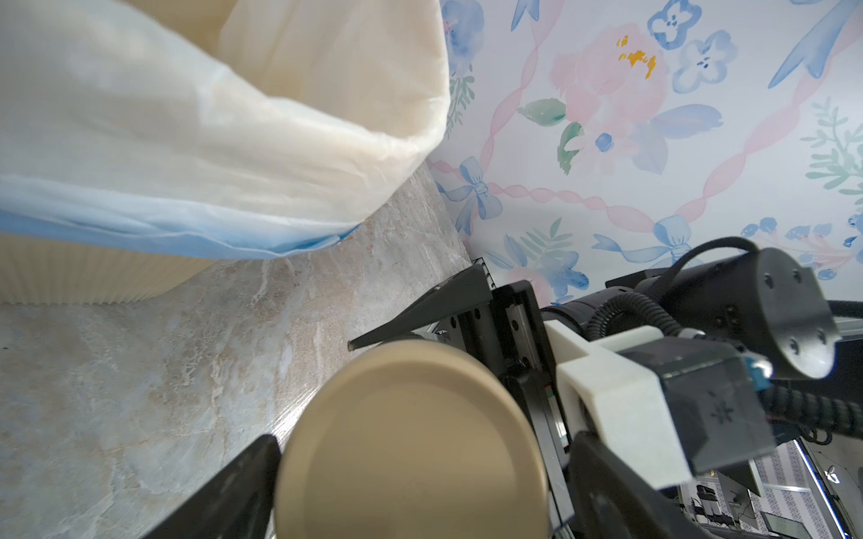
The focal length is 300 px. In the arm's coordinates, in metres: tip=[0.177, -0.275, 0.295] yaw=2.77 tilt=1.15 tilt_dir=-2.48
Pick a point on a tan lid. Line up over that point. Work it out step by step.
Tan lid: at (411, 457)
Where the gripper would land: (425, 445)
Error right in the image ≈ -0.012 m
Error up in the image ≈ -0.002 m
Image right, in the arm's axes = (cos(yaw), sin(yaw)) = (cos(2.77), sin(2.77)) = (-0.932, 0.363)
Image up, in the arm's axes = (-sin(yaw), cos(yaw)) = (-0.363, -0.932)
Move = error right × image right + error up × image up = -0.012 × (-0.932, 0.363) + (-0.002) × (-0.363, -0.932) = (0.012, -0.002) m
Goal = tip + move = (0.177, -0.275) + (0.012, -0.002) = (0.189, -0.277) m
Length of the move = √(0.012² + (-0.002)²) = 0.012 m
Lined up before the move (within 0.02 m)? 0.012 < 0.02, so yes
